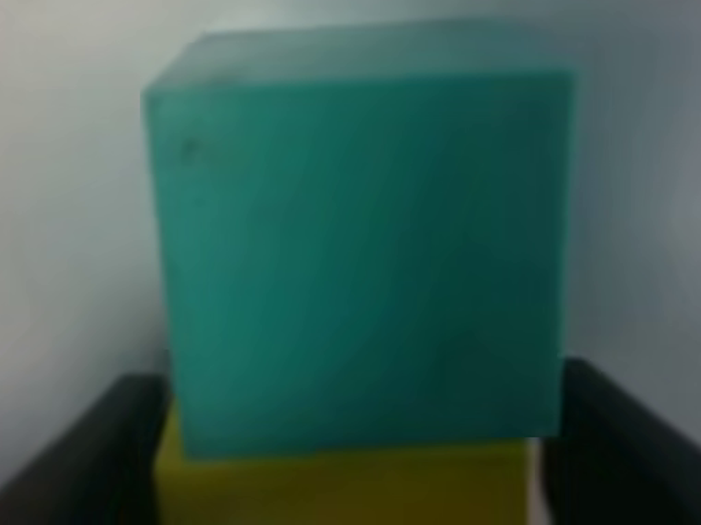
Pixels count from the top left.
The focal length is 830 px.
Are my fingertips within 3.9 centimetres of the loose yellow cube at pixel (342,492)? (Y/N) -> Y
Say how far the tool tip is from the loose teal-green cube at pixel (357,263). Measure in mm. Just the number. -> 38
